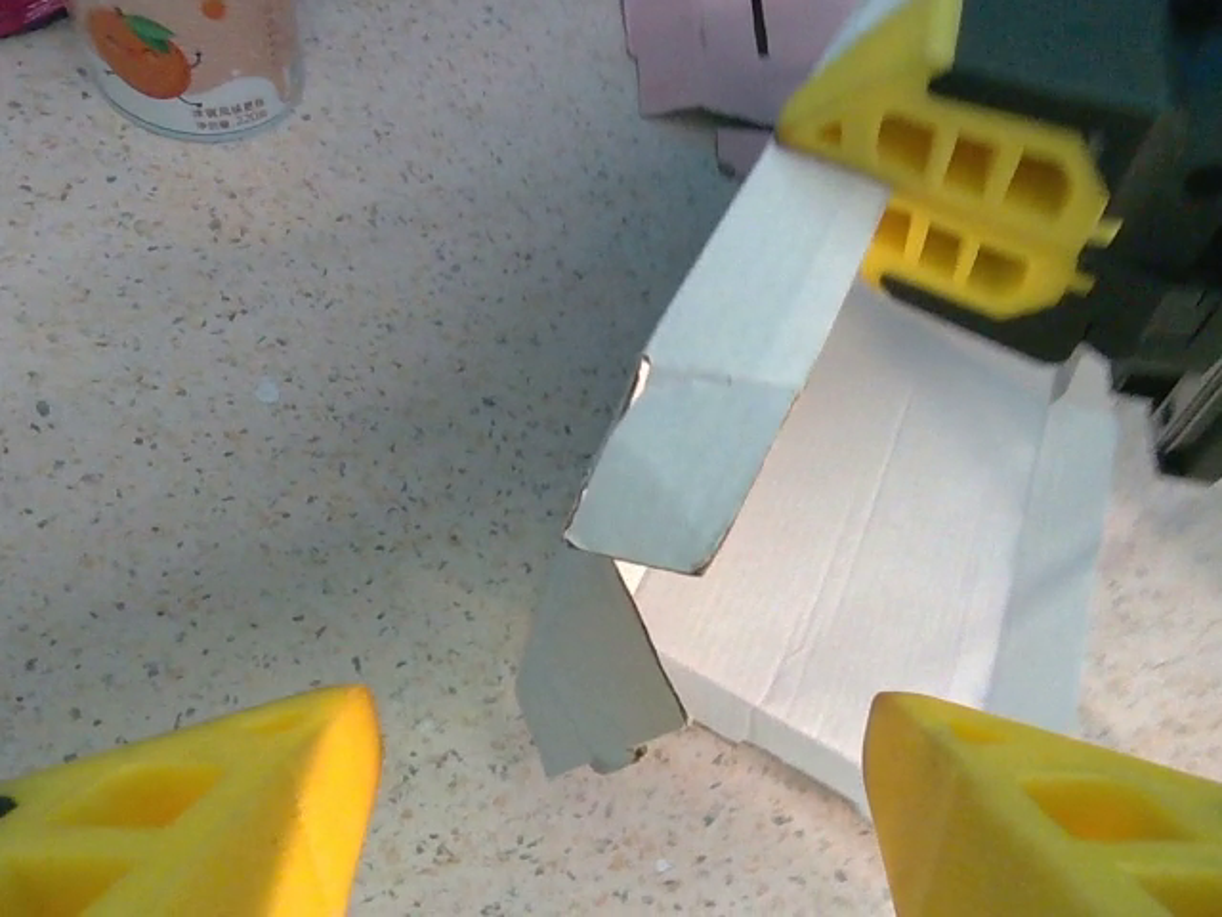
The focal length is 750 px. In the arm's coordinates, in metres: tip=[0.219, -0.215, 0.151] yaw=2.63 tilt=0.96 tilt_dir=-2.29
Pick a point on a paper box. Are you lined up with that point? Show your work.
Paper box: at (898, 535)
Spot straight below the gripper: (488, 781)
Error right in the image ≈ 0.147 m
Error up in the image ≈ 0.088 m
Image right, in the arm's axes = (cos(yaw), sin(yaw)) = (cos(2.63), sin(2.63)) = (-0.872, 0.490)
Image up, in the arm's axes = (-sin(yaw), cos(yaw)) = (-0.490, -0.872)
Move = error right × image right + error up × image up = 0.147 × (-0.872, 0.490) + 0.088 × (-0.490, -0.872) = (-0.171, -0.005) m
Goal = tip + move = (0.219, -0.215) + (-0.171, -0.005) = (0.048, -0.220) m
Length of the move = √((-0.171)² + (-0.005)²) = 0.171 m
Lined up (within 0.02 m)? 0.171 ≥ 0.02, so no
